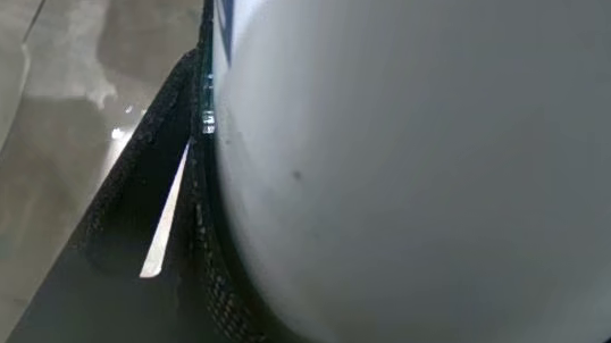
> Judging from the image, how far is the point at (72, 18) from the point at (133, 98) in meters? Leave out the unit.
0.098
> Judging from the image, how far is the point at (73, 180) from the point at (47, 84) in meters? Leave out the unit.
0.093
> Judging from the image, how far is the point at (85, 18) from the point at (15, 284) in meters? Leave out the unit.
0.251
